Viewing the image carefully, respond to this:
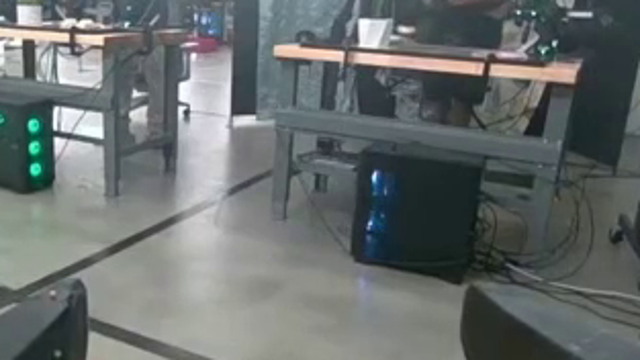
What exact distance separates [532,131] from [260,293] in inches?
59.41

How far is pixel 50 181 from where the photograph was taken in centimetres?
390.6

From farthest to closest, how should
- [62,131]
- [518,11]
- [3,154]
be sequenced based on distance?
[62,131]
[3,154]
[518,11]

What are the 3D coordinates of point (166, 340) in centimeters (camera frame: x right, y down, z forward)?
(-54.8, 57.4, 228.5)

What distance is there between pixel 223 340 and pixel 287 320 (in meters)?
0.305

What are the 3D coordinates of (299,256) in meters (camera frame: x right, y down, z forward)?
(-0.107, 0.369, 3.184)

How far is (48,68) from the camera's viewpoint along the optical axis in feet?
14.278

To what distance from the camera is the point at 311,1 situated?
12.048 ft

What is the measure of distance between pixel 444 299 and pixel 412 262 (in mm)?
325

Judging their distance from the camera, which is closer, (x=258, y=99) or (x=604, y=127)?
(x=604, y=127)

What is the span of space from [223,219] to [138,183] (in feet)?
2.559

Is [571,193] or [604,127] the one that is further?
[571,193]

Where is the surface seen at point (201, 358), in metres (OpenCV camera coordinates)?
(-0.407, 0.613, 2.204)

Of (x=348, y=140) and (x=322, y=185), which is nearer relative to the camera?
(x=348, y=140)

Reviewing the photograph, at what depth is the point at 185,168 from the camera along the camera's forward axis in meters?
4.427

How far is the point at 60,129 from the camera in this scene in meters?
4.650

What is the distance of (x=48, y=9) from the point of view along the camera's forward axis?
3.892 meters

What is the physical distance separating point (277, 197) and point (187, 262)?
86.9 centimetres

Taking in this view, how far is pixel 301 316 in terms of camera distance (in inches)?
102.17

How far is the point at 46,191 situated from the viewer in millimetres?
3715

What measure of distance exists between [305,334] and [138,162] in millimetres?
2480

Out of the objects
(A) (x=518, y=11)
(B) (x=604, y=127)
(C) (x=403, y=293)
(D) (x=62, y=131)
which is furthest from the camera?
(D) (x=62, y=131)

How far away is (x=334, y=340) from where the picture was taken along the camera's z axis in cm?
242.4
